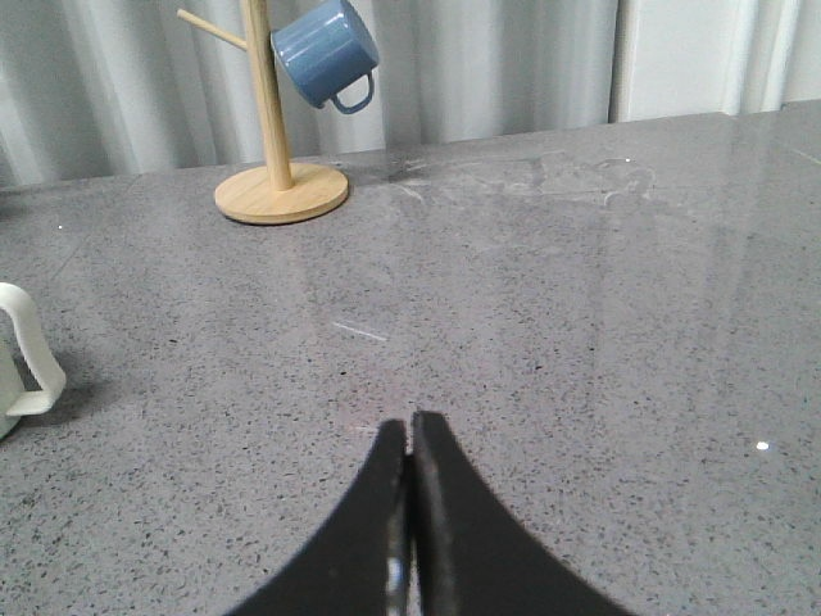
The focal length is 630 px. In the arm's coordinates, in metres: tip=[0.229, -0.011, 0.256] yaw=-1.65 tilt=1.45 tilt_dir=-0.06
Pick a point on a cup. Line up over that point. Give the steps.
Cup: pixel (326, 50)
Where the gripper would land: below the image
Error right in the image ~ -0.057 m
Error up in the image ~ 0.445 m
Image right, in the arm's axes = (cos(yaw), sin(yaw)) = (cos(-1.65), sin(-1.65)) = (-0.079, -0.997)
Image up, in the arm's axes = (-sin(yaw), cos(yaw)) = (0.997, -0.079)
Move = error right * image right + error up * image up = -0.057 * (-0.079, -0.997) + 0.445 * (0.997, -0.079) = (0.448, 0.022) m
New position = tip + move = (0.229, -0.011) + (0.448, 0.022) = (0.677, 0.011) m
Length of the move = sqrt(0.448**2 + 0.022**2) = 0.449 m
Lined up already (within 0.02 m)? 0.449 >= 0.02, so no
